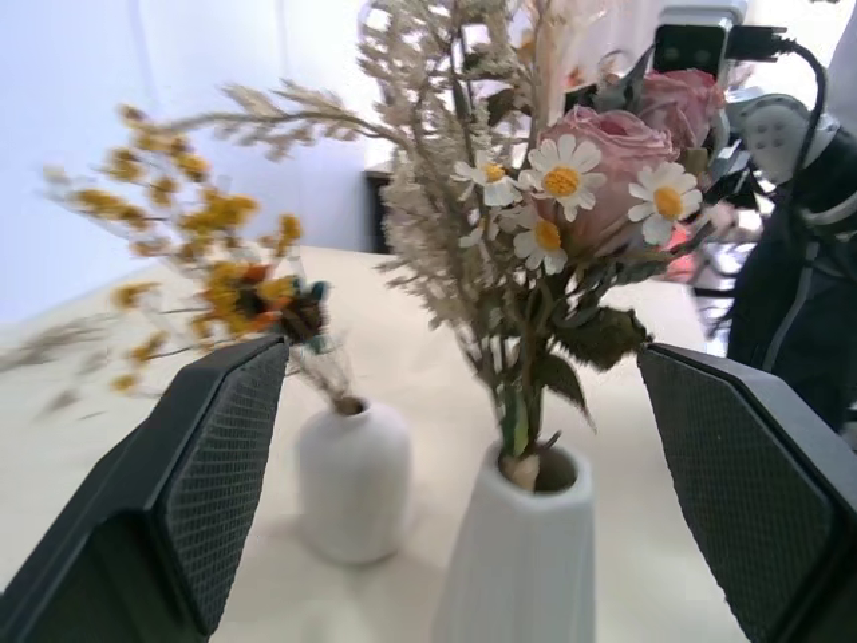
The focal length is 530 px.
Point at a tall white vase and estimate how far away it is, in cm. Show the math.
Pixel: (522, 564)
Edge pixels: (455, 544), (592, 544)
Size in pixels = 592 − 455 = 137 px
True size ≈ 5.4 cm
Distance = focal length × true size ÷ size in pixels = 530 × 5.4 ÷ 137 = 20.9 cm
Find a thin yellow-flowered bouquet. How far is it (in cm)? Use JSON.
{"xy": [229, 268], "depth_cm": 24.0}
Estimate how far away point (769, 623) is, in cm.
6.5
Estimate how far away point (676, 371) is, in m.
0.089
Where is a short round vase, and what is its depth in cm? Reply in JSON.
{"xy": [351, 480], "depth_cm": 29.7}
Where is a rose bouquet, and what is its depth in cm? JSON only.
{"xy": [589, 176], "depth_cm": 15.8}
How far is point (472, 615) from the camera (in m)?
0.214
